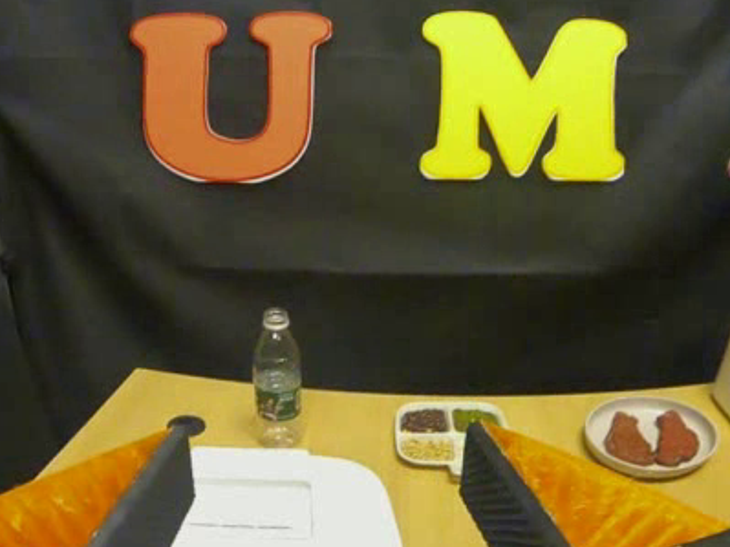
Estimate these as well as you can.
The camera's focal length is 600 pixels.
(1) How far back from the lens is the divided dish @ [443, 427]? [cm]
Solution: 72.8 cm.
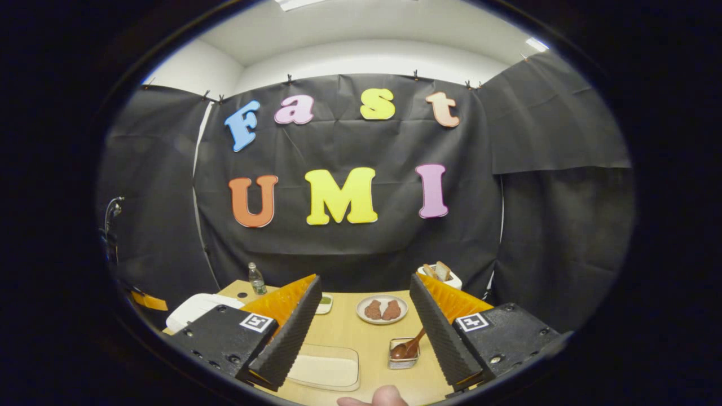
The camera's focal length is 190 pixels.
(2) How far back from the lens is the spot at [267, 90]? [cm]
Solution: 80.9 cm.
